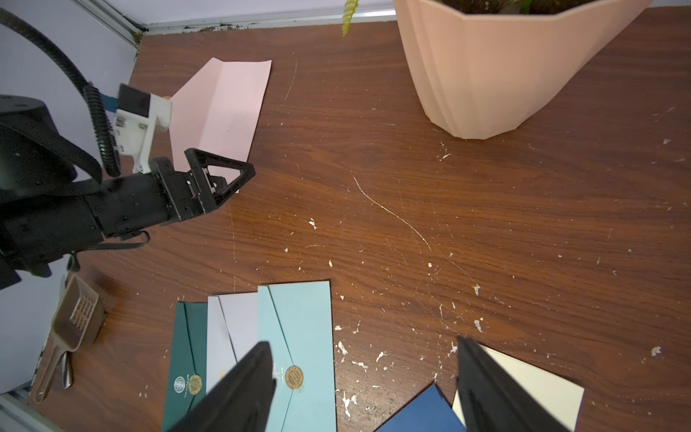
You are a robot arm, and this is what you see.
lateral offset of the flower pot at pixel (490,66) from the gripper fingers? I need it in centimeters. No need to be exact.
Right 11 centimeters
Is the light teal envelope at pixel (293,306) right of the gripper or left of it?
Left
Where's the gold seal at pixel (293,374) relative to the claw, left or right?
Left
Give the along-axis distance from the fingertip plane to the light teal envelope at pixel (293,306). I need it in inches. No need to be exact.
7 inches
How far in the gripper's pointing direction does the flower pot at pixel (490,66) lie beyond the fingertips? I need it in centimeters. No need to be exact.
15 centimeters
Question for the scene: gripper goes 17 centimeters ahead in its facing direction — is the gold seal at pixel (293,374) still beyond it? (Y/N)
N
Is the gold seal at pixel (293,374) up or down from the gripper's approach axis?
Down
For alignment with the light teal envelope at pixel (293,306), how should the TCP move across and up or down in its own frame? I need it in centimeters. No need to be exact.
Left 8 centimeters, then down 17 centimeters
